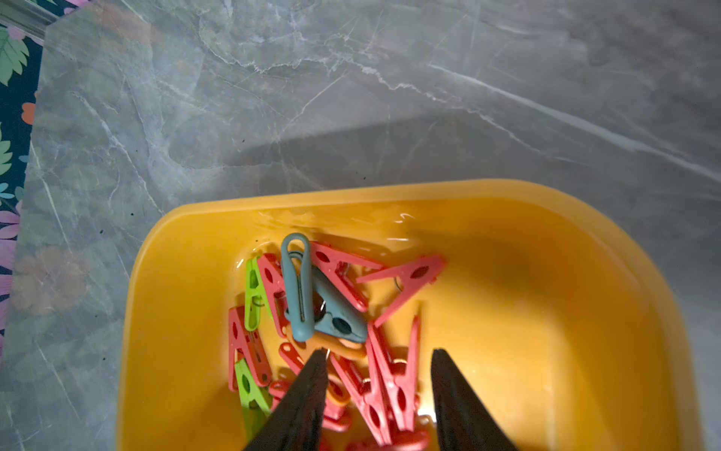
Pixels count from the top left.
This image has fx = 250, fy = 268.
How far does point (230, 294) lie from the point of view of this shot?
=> 0.190 m
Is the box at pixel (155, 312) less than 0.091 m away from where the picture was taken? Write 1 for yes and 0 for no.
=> 0
